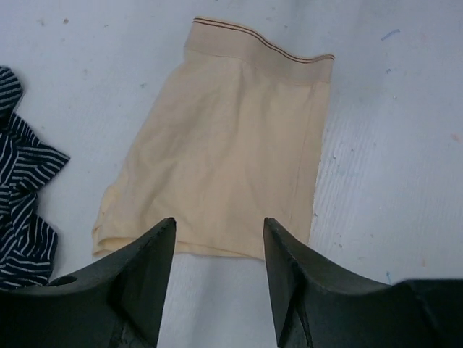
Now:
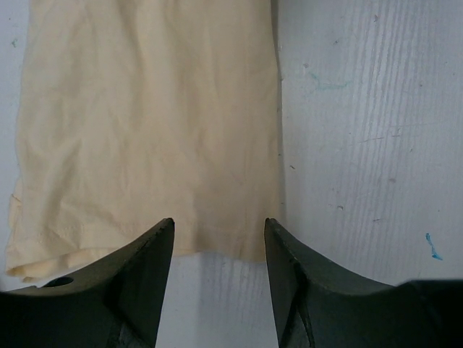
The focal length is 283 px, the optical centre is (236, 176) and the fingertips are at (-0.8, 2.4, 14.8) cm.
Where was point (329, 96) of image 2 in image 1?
[344, 178]
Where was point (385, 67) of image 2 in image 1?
[376, 170]
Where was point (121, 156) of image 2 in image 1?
[205, 180]
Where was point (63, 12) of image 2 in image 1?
[199, 83]
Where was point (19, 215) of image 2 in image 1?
[118, 201]
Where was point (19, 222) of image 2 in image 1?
[119, 206]
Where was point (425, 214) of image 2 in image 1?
[387, 259]
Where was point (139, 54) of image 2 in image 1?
[239, 122]
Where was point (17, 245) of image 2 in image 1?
[114, 221]
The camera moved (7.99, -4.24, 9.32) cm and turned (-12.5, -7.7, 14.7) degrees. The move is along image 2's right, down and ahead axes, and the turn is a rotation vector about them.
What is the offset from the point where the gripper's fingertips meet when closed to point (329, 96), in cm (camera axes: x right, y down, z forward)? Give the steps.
In image 1: (344, 178)
Lens distortion: small
Corrected for the turn = (344, 178) rotated by (12.5, 7.7, -14.7) degrees = (383, 78)
Disparity in x = 383 − 329 = 54 px
Pixels from centre = 383 − 236 = 147 px
Depth = (focal length × move right − pixels from centre × move ahead) / disparity = (283 × 7.99 − 147 × 9.32) / 54 = (2261.17 − 1370.04) / 54 = 891.13 / 54 = 16.5 cm
Right of the camera = (x − centre x) × depth / focal length = (329 − 236) × 16.5 / 283 = 5.4 cm
Down from the camera = (y − centre y) × depth / focal length = (96 − 176) × 16.5 / 283 = -4.7 cm
From the fingertips = (right, down, depth) − fingertips = (5.4, -4.7, 16.5) − (-0.8, 2.4, 14.8) = (6.2, -7.1, 1.7) cm
Would closing now pinch that exact spot? no
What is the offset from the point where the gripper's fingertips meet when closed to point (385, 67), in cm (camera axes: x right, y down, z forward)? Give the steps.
In image 1: (376, 170)
Lens distortion: small
Corrected for the turn = (376, 170) rotated by (12.5, 7.7, -14.7) degrees = (419, 58)
Disparity in x = 419 − 385 = 34 px
Pixels from centre = 419 − 236 = 183 px
Depth = (focal length × move right − pixels from centre × move ahead) / disparity = (283 × 7.99 − 183 × 9.32) / 34 = (2261.17 − 1705.56) / 34 = 555.61 / 34 = 16.3 cm
Right of the camera ≈ 8.8 cm
Down from the camera ≈ -6.3 cm
From the fingertips = (right, down, depth) − fingertips = (8.8, -6.3, 16.3) − (-0.8, 2.4, 14.8) = (9.6, -8.7, 1.5) cm
Would closing now pinch that exact spot? no
